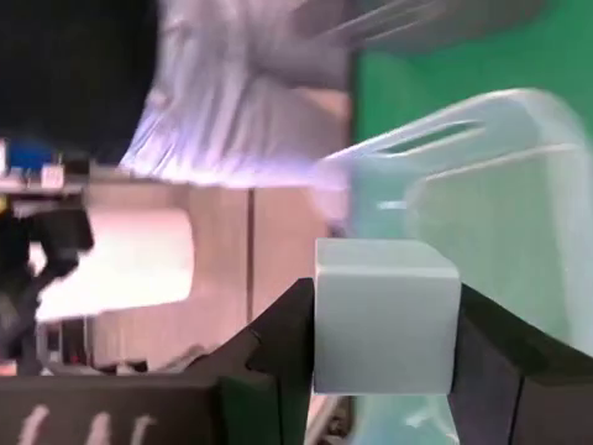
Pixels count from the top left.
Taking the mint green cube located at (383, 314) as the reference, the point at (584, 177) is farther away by ten centimetres.
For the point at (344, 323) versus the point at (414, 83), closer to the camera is the point at (344, 323).
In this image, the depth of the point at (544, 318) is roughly twenty centimetres.
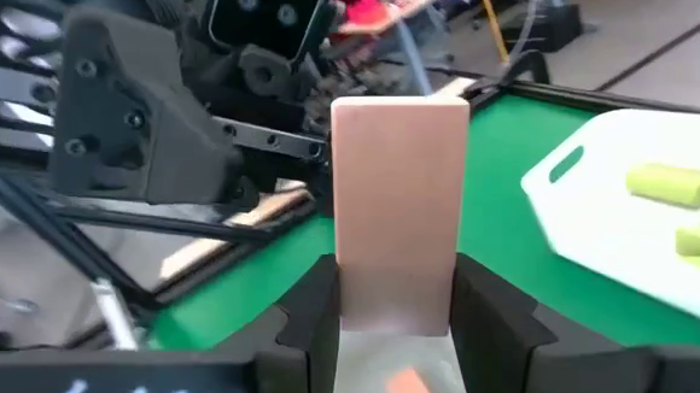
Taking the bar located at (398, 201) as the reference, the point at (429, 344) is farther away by twenty-six centimetres.
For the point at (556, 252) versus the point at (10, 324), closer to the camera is the point at (556, 252).
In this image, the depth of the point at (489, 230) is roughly forty-three centimetres.
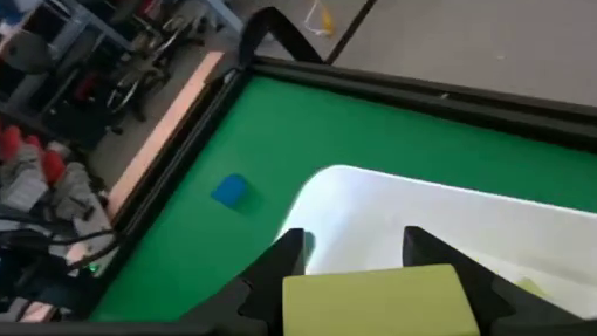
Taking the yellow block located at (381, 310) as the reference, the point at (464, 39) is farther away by one hundred twenty-six centimetres.
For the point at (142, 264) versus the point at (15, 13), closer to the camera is the point at (142, 264).
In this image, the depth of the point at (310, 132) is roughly thirty-seven centimetres.
